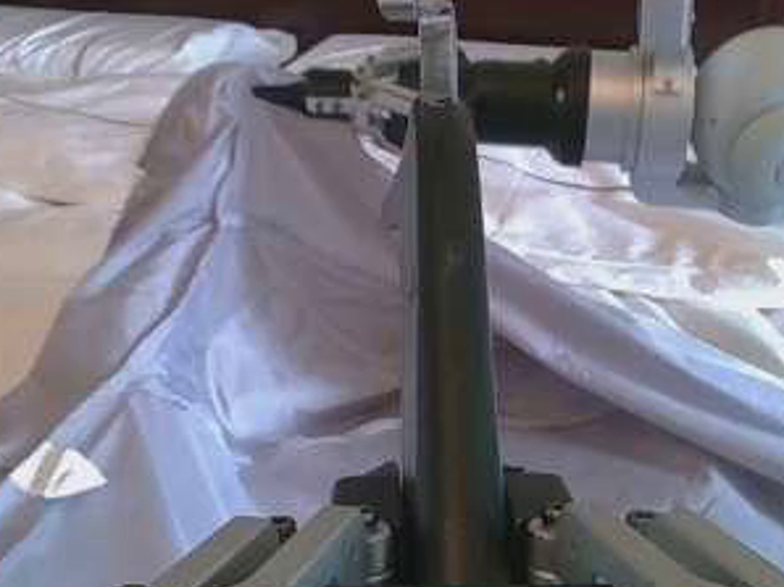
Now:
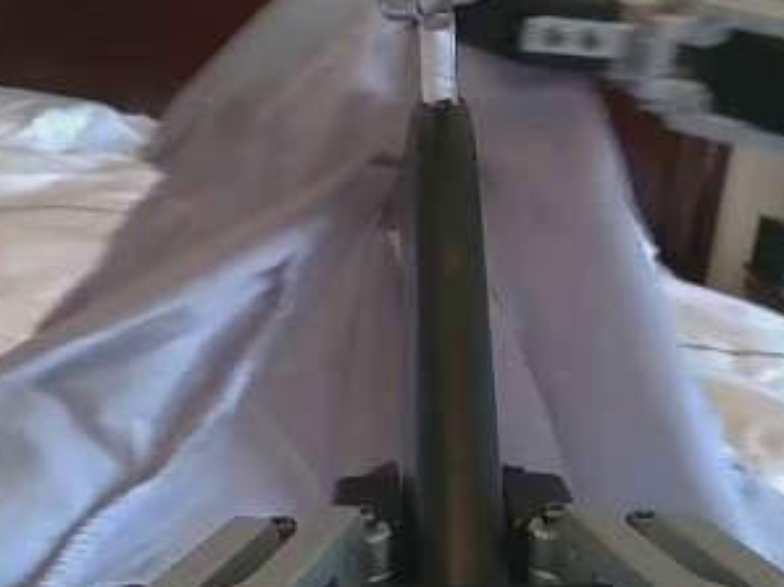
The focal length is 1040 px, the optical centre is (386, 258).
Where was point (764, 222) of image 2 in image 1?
out of view
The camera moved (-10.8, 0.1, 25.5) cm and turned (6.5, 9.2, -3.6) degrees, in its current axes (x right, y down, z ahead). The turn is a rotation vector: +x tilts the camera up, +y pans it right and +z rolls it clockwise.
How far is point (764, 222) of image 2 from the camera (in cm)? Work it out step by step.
Match in image 1: out of view, so can't triangulate
Depth by eye ≈ 158.6 cm
